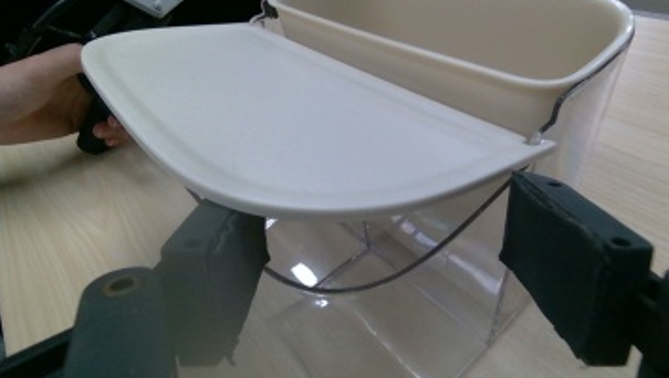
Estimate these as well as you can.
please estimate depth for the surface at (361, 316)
about 22.1 cm
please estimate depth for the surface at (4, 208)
about 35.1 cm
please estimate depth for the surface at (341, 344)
about 21.2 cm
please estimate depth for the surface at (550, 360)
about 18.8 cm
